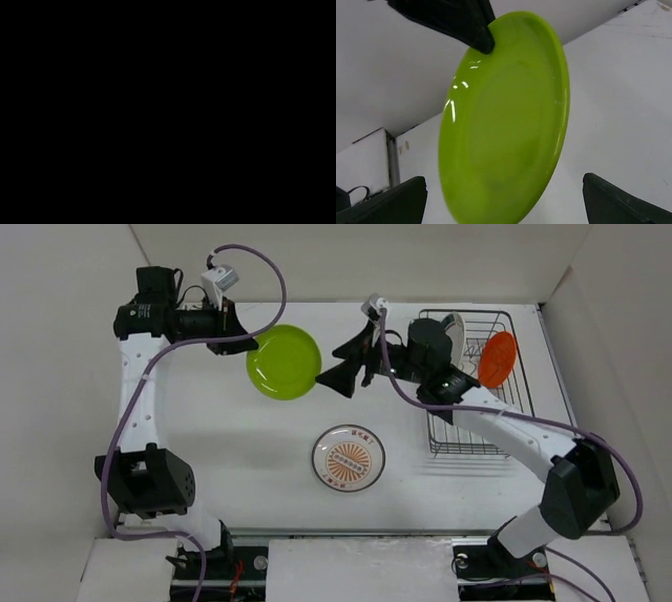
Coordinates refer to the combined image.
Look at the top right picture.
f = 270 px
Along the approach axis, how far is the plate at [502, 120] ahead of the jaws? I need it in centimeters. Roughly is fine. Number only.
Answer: 6
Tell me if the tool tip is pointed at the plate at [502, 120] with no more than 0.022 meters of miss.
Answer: yes
